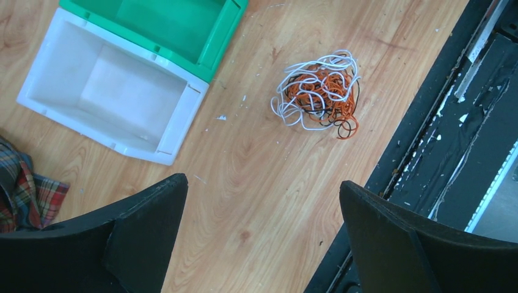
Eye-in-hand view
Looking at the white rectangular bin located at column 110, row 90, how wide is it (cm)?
11.8 cm.

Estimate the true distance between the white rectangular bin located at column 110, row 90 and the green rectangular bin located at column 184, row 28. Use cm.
13.7 cm.

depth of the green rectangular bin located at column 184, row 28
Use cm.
37.2 cm.

